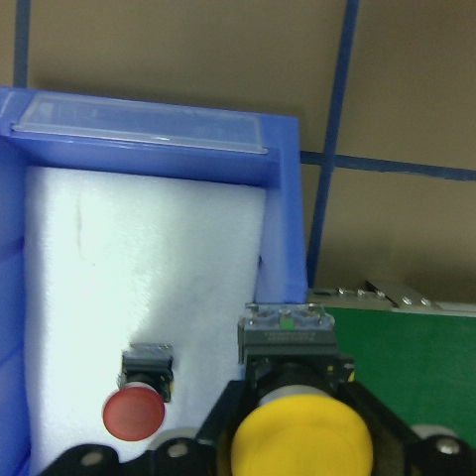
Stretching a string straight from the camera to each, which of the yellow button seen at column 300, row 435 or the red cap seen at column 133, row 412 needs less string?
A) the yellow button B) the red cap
A)
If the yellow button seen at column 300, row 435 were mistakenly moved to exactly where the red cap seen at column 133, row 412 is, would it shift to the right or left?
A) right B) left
B)
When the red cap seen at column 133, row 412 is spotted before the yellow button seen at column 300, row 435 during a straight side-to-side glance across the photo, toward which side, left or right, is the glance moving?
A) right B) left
A)
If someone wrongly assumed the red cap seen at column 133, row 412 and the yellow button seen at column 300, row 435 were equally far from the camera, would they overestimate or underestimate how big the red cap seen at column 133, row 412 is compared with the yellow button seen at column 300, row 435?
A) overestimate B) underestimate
B)
